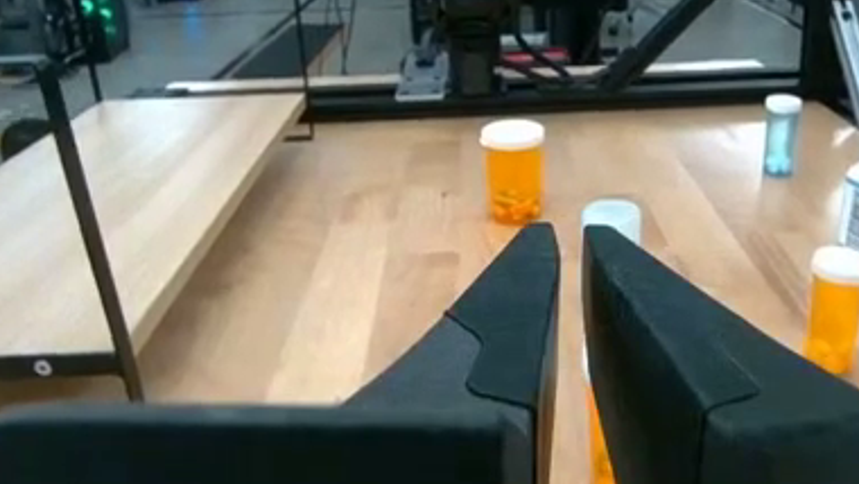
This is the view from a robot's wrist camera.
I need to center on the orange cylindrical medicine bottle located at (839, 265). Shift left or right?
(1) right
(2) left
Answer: 1
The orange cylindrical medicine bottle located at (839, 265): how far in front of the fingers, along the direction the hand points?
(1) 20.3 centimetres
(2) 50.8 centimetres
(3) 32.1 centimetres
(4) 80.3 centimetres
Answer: 1
